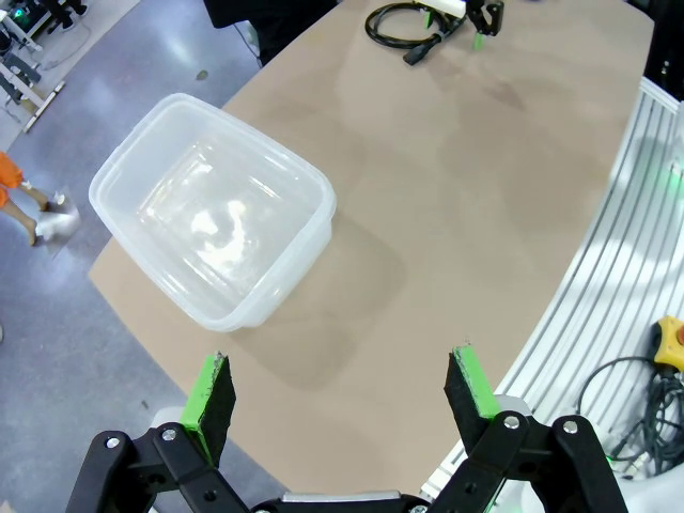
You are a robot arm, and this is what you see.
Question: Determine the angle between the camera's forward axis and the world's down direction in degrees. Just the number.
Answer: 21

